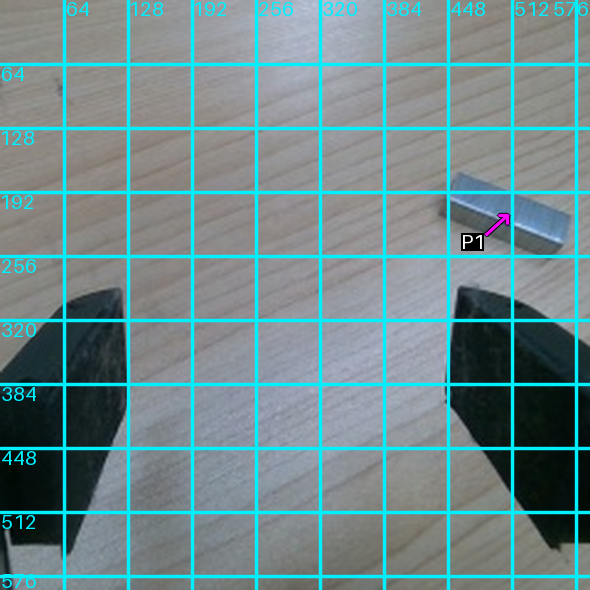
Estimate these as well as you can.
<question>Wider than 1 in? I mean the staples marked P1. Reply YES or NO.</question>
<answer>NO</answer>
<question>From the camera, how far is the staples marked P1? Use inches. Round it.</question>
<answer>6</answer>
